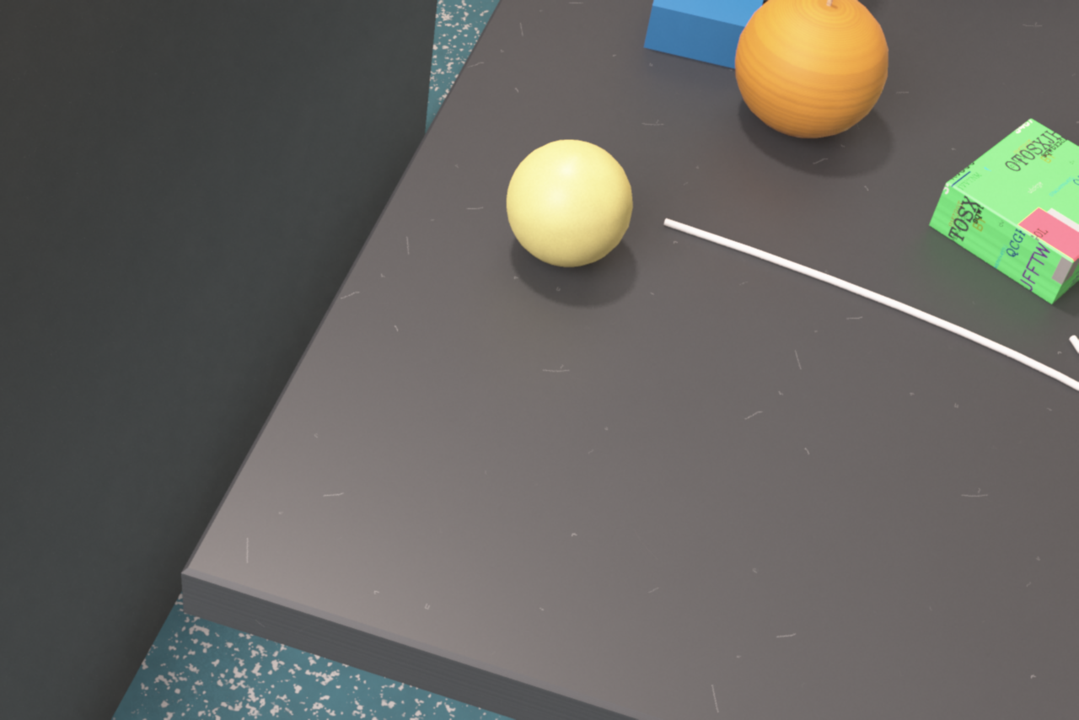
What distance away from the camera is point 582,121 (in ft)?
2.668

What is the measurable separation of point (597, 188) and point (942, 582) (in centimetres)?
22.0

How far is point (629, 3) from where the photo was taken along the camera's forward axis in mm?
890

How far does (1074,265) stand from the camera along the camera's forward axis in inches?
29.46

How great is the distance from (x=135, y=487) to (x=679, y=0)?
61.1 centimetres

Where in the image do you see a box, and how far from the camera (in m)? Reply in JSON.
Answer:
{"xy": [1019, 210], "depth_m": 0.763}

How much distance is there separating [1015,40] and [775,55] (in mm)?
205

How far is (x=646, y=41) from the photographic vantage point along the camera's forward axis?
33.87 inches

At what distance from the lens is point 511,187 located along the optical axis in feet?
2.353

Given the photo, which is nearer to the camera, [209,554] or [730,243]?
[209,554]

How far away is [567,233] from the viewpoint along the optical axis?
27.64 inches

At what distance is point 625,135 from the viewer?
81.0 centimetres

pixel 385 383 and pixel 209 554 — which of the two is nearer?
pixel 209 554

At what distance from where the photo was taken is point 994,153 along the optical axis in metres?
0.791

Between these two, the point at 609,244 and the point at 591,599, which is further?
the point at 609,244

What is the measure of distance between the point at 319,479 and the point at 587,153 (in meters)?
0.189

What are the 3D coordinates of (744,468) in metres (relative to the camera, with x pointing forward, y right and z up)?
(0.669, 0.085, -0.045)

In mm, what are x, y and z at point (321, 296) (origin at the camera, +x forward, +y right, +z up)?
(1618, -219, 64)
